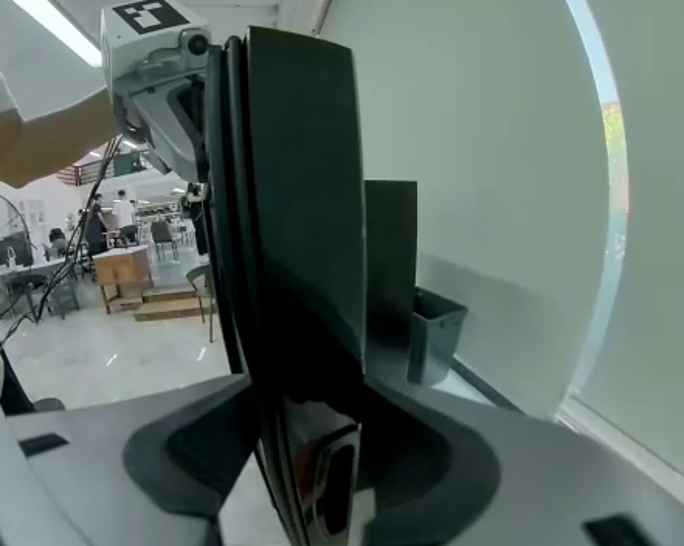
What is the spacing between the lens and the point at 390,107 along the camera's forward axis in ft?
2.877

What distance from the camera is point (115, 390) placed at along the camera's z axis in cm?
109.5

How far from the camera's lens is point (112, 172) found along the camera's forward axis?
15.425 ft

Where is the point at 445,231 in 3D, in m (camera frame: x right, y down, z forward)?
(0.352, -0.135, 0.762)

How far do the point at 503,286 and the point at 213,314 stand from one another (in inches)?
98.48

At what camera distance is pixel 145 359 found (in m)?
1.469

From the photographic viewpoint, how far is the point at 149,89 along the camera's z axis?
10.8cm

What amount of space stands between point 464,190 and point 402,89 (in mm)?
499

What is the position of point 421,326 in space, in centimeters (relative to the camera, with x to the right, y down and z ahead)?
(24.3, 16.3, 70.5)

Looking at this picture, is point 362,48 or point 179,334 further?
point 179,334

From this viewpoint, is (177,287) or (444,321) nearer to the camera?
(444,321)

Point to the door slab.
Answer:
(297, 252)

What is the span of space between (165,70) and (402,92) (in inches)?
37.08

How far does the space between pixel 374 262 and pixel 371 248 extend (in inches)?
1.20

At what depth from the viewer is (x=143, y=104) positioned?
0.345 ft

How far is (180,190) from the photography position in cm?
486.3

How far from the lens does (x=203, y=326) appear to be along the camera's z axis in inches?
80.05
